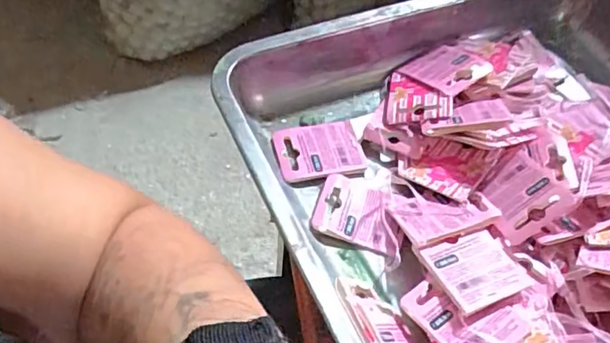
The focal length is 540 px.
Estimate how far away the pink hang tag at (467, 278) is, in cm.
31.0
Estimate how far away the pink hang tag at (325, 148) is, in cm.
37.3
